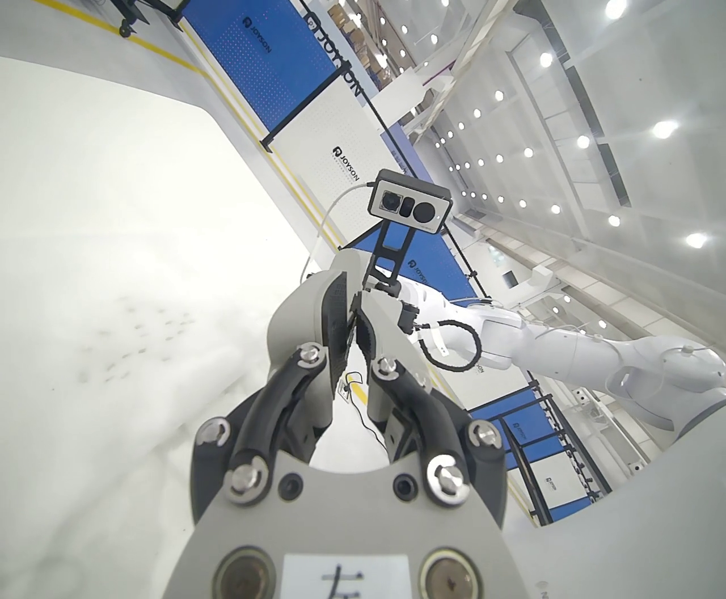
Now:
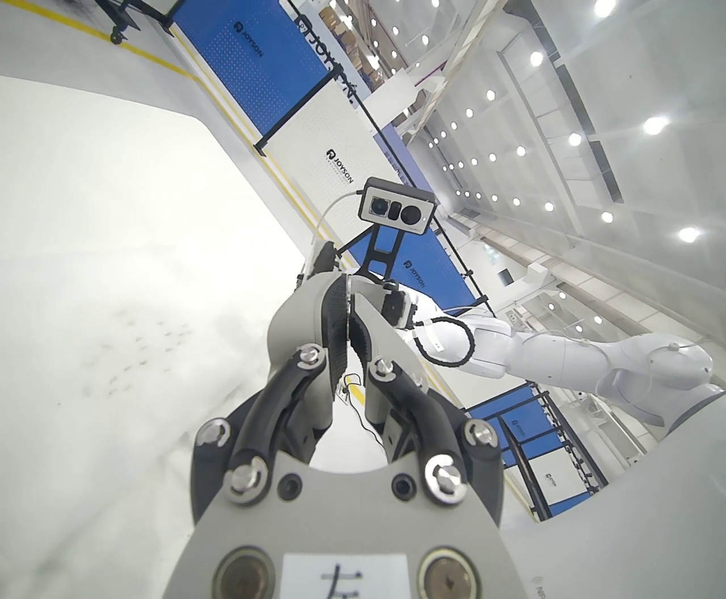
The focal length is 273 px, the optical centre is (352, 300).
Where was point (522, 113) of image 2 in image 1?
[530, 114]
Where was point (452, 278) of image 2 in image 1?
[456, 278]
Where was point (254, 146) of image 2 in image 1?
[260, 142]
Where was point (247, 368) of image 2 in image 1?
[248, 360]
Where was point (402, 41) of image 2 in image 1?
[411, 40]
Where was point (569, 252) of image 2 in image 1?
[574, 255]
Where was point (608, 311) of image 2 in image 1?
[613, 316]
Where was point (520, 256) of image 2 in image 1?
[525, 258]
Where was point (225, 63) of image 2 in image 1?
[233, 59]
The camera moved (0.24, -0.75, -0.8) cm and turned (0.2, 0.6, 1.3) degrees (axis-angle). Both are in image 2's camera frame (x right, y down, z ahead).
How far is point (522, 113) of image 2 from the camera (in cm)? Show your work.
In image 1: (530, 114)
Lens distortion: too large to triangulate
Estimated depth: about 646.0 cm
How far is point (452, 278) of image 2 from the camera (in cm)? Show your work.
In image 1: (456, 278)
Lens distortion: small
Corrected for the turn = (456, 278) rotated by (-0.2, -0.6, -1.3) degrees = (452, 277)
Shift in y = 277 - 278 = -1 px, too small to triangulate
Estimated depth: about 317.5 cm
